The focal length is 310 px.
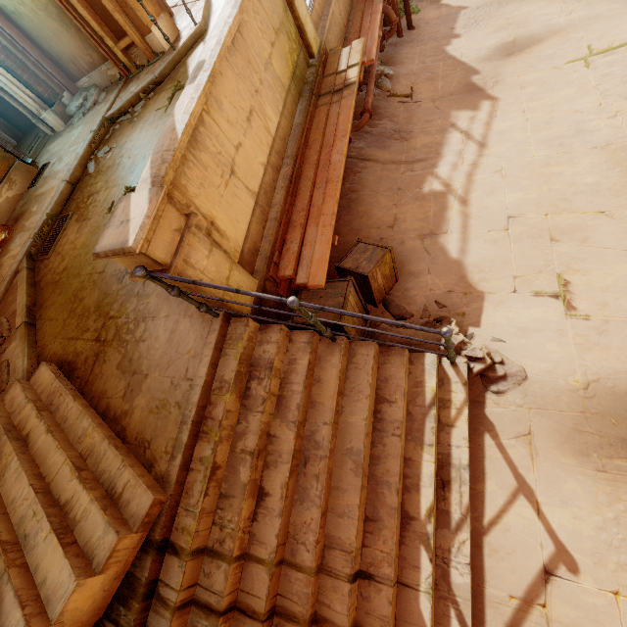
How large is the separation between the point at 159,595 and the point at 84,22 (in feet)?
34.6

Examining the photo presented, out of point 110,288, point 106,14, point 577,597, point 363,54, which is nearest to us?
point 577,597

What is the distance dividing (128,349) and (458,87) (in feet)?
27.2

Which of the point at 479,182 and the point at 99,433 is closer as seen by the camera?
the point at 99,433

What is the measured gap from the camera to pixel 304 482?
2.96m

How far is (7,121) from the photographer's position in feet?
30.4

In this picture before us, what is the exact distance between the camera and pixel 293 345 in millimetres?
3414

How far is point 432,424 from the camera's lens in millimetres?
3176

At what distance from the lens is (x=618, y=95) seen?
17.3 ft

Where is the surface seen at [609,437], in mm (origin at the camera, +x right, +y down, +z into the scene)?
(2784, 1164, 2945)

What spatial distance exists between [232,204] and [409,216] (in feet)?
10.0

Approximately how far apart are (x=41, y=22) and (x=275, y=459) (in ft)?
36.0

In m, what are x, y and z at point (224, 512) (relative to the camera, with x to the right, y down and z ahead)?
(-0.79, 1.78, 2.79)

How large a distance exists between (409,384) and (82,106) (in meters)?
10.7

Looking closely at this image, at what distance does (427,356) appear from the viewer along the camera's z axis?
11.4ft

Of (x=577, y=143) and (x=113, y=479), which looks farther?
(x=577, y=143)

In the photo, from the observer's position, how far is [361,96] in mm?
7254

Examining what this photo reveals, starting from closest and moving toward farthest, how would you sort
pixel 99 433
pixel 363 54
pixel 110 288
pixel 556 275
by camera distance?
pixel 99 433 → pixel 556 275 → pixel 110 288 → pixel 363 54

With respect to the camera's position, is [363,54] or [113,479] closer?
[113,479]

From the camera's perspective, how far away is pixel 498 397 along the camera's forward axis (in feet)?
11.1

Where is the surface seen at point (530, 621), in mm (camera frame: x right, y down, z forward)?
(1789, 2540, 2584)

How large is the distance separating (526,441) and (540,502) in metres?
0.52

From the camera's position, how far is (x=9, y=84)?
25.1 feet
